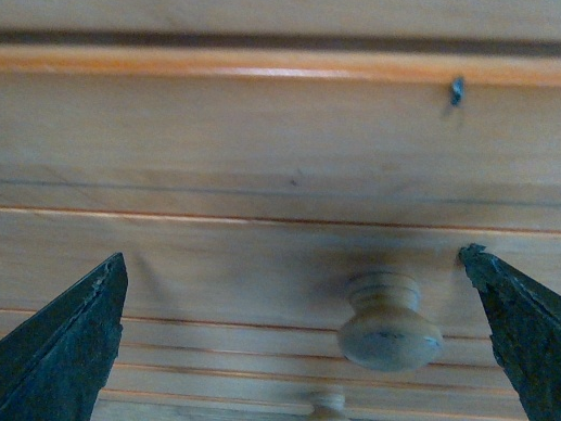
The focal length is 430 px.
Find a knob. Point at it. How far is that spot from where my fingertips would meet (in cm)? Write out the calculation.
Where the fingertips would meet: at (293, 263), depth ≈ 10.0 cm
Knob: at (390, 323), depth ≈ 9.9 cm
Forward = object depth − fingertip depth = 9.9 − 10.0 = -0.1 cm
Right of the fingertips ≈ 2.2 cm
Down from the fingertips ≈ 1.4 cm
Total distance = √(forward² + right² + down²) = √((-0.1)² + 2.2² + 1.4²) = 2.6 cm
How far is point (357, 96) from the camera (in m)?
0.063
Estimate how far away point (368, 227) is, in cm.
9.1
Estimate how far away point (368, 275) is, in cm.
10.6
